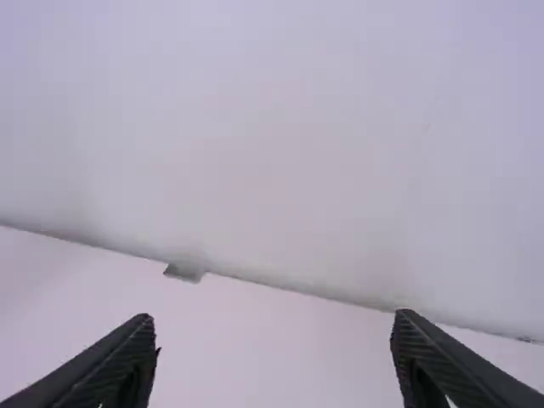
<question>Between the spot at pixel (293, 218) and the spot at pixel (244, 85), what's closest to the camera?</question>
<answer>the spot at pixel (244, 85)</answer>
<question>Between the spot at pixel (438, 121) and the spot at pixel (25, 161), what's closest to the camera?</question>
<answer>the spot at pixel (438, 121)</answer>
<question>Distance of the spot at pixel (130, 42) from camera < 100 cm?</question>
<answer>yes</answer>
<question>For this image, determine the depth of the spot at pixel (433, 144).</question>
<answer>roughly 42.8 cm</answer>
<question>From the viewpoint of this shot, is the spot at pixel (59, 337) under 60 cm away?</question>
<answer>yes</answer>
